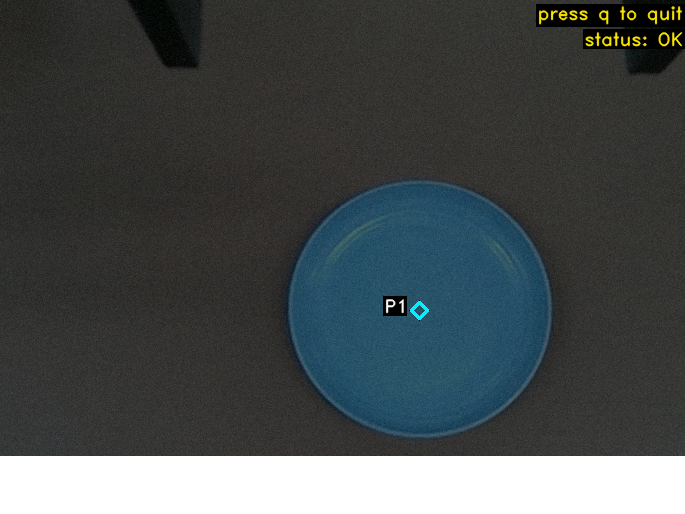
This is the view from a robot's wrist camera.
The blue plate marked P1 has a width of 20.0 cm.
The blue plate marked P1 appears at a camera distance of 56.4 cm.
